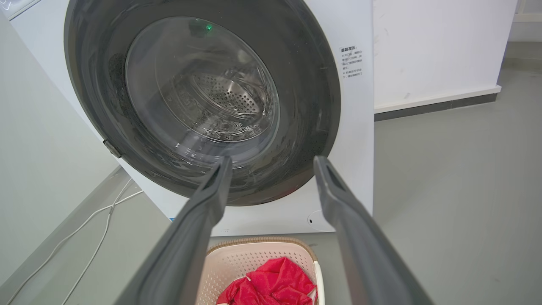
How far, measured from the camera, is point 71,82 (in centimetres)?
37.9

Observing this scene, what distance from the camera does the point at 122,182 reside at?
1302mm

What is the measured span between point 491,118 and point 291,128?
959 millimetres

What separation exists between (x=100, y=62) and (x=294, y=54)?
13.32 inches

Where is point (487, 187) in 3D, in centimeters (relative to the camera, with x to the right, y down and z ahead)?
(65.4, 11.4, 59.6)

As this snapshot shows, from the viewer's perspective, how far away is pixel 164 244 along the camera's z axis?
0.219 feet

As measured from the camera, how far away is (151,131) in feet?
1.514

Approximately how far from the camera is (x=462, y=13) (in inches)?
27.84

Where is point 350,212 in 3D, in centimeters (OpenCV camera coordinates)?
(3.0, 2.3, 7.8)

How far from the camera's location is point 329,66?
0.934ft

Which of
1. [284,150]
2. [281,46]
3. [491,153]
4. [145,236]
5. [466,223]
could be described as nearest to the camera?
[281,46]

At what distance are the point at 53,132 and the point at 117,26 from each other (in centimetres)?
108.7

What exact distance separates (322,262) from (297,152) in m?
0.369

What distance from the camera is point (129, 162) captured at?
483 mm

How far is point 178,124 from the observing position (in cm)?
48.7

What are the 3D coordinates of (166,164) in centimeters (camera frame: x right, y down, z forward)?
(-24.1, 3.5, 48.8)

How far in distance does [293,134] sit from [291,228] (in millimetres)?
361

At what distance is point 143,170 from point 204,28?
0.352m

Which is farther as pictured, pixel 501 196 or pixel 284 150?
pixel 501 196

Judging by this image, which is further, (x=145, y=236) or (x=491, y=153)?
(x=145, y=236)

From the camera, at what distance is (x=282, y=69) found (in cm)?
31.7

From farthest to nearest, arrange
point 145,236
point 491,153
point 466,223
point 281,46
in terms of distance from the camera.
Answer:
point 145,236
point 491,153
point 466,223
point 281,46

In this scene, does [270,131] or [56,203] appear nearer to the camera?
[270,131]
